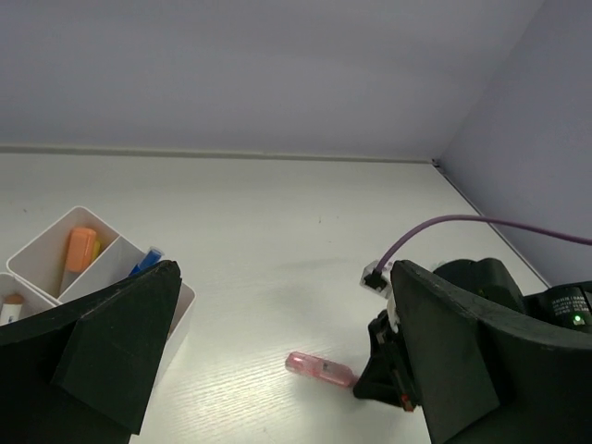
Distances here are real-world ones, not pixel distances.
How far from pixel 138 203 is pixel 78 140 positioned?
0.193 metres

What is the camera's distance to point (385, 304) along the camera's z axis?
22.81 inches

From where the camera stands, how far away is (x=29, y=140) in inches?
23.84

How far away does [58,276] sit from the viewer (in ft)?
1.168

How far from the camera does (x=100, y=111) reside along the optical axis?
615 millimetres

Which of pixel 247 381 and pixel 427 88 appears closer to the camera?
pixel 247 381

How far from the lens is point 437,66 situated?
2.634ft

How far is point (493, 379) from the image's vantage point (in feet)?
0.243

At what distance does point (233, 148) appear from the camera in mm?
767

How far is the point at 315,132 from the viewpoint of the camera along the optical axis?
818mm

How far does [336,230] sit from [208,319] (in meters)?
0.295

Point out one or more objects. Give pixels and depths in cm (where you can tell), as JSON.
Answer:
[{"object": "pink marker", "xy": [319, 369], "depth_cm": 46.6}, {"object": "white containers", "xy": [48, 243], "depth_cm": 33.5}, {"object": "blue pen", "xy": [145, 262]}]

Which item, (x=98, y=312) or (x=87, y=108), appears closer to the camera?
(x=98, y=312)

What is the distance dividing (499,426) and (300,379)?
0.406 metres

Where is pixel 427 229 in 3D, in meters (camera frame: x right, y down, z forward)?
(0.272, 0.005, 0.761)

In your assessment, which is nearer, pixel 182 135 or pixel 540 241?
pixel 182 135

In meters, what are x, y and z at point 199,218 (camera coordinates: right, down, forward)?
(-0.160, -0.014, 0.584)

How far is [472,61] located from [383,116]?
0.771 feet
